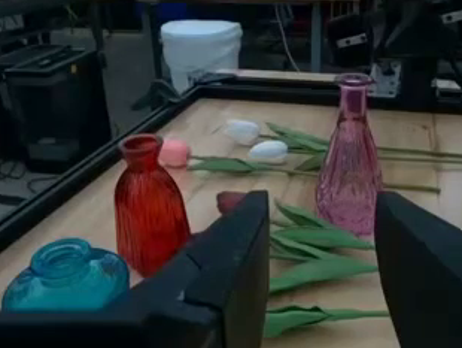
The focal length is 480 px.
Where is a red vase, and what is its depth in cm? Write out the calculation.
Pixel: (151, 209)
Endpoints: (117, 207), (182, 204)
Apparent size = sqrt((182 - 117)^2 + (207 - 204)^2) = 65 px
Real size: about 5.4 cm
Distance = focal length * real size / apparent size = 480 * 5.4 / 65 = 39.9 cm
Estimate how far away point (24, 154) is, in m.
2.40
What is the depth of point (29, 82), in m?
2.24
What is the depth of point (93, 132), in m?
2.56
